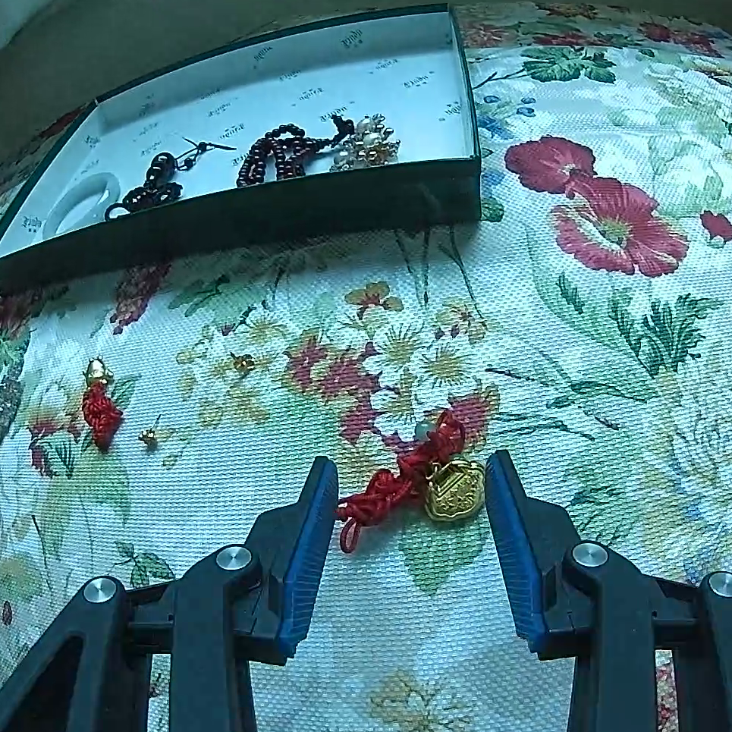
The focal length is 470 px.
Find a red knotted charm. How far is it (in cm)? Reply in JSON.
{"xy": [387, 490], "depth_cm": 13.1}
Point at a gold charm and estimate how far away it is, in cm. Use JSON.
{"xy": [454, 490], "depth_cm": 13.3}
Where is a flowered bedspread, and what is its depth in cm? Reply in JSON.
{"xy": [729, 336], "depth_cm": 15.2}
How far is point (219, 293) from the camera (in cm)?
19.7
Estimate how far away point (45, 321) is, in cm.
21.2
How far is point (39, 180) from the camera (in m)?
0.262
